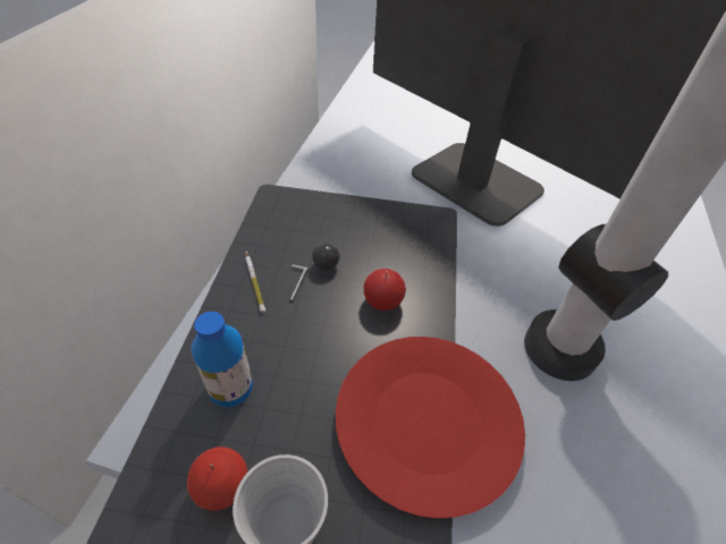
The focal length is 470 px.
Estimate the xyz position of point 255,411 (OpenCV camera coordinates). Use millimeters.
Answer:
(-133, 173, 578)

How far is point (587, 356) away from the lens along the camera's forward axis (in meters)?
0.614

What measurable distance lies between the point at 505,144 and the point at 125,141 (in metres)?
0.777

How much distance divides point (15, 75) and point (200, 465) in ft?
1.987

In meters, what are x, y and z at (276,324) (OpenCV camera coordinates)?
(-0.124, 0.075, 0.667)

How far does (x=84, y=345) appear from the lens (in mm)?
928

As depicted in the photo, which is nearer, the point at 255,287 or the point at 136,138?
the point at 255,287

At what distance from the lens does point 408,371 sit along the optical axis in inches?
24.40

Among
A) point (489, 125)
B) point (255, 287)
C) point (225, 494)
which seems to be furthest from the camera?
point (489, 125)

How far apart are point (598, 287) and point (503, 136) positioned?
393mm

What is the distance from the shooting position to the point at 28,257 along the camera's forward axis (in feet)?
2.478

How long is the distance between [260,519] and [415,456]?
18.4 centimetres

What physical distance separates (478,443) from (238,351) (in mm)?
303

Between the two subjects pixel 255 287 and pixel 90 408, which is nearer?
pixel 255 287

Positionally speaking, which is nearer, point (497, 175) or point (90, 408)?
point (497, 175)

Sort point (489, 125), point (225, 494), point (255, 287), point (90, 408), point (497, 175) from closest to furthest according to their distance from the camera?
1. point (225, 494)
2. point (255, 287)
3. point (489, 125)
4. point (497, 175)
5. point (90, 408)

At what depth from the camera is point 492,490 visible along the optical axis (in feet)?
1.680

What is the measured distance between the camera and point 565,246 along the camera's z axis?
2.640 ft

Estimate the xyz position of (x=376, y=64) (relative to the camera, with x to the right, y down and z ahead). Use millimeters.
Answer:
(26, -422, 946)

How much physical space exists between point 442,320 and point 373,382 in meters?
0.152

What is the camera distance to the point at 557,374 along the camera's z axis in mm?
619

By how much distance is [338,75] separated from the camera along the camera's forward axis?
251.0 cm

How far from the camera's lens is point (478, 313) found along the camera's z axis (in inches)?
27.49
